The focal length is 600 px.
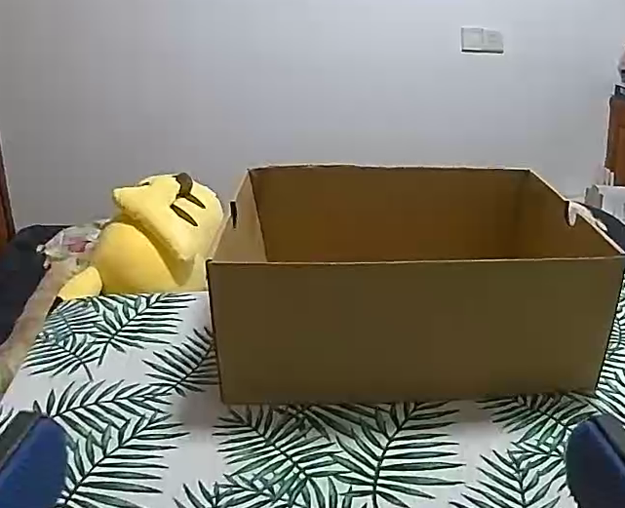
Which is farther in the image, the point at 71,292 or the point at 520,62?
the point at 520,62

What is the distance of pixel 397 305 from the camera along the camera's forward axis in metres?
0.41

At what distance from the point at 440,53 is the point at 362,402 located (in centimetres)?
193.7

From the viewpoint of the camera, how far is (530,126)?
89.03 inches

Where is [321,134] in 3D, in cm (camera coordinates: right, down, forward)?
(3.3, -45.0, 221.8)

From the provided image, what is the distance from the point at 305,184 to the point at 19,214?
2020 millimetres

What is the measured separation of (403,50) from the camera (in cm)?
211.4

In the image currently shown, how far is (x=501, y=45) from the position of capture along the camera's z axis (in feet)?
6.96

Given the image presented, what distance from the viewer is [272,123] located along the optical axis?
218.9cm

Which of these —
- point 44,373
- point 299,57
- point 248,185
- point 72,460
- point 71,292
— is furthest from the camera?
point 299,57

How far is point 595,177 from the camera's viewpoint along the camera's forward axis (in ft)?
7.76

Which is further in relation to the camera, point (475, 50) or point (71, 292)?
point (475, 50)

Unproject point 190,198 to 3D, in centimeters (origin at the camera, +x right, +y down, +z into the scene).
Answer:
(-26.0, -11.8, 125.6)

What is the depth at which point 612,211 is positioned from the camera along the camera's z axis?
2.10m

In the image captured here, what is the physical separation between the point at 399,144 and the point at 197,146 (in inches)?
30.28

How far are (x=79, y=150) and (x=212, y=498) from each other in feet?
6.80

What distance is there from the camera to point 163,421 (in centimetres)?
42.4

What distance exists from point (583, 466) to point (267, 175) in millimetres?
534

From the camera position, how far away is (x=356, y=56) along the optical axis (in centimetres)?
211.2

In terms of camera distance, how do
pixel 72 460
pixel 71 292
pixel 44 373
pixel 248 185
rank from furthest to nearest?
pixel 71 292, pixel 248 185, pixel 44 373, pixel 72 460

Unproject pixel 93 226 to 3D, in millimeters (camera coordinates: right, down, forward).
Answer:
(-563, -69, 1464)

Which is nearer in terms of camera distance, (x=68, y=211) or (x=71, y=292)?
(x=71, y=292)

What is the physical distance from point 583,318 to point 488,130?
197.6 cm
